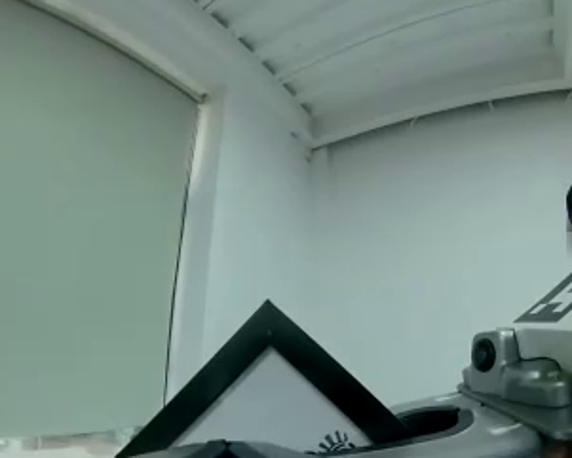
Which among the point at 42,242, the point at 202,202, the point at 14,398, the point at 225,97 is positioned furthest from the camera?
the point at 225,97

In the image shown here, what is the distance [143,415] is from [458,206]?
2501 mm

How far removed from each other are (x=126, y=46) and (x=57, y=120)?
70.6 centimetres

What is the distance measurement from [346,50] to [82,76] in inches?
69.79

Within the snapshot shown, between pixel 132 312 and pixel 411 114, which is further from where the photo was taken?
pixel 411 114

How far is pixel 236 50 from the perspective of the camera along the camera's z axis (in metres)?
1.94

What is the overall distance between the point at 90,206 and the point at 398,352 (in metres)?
2.13

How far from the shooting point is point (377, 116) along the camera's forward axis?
2467 mm

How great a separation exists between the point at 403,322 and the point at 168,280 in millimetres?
1647

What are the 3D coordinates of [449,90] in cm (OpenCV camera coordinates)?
(132.2, -115.3, 223.7)

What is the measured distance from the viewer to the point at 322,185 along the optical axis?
2679 mm

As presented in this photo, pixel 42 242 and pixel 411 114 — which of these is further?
pixel 411 114

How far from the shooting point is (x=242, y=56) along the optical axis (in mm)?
1988

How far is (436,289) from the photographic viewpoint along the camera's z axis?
6.512 ft

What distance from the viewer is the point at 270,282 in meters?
1.90

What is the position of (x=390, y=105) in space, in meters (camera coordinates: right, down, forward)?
(0.883, -1.051, 2.437)

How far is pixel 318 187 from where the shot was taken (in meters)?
2.69

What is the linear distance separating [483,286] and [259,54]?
7.519ft

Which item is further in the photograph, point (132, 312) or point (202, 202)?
point (202, 202)

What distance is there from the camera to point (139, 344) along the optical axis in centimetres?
121.4

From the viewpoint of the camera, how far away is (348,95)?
8.191ft

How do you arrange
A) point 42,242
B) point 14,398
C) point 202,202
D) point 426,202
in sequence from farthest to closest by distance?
1. point 426,202
2. point 202,202
3. point 42,242
4. point 14,398

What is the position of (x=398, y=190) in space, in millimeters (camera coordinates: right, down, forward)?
(899, -322, 2361)
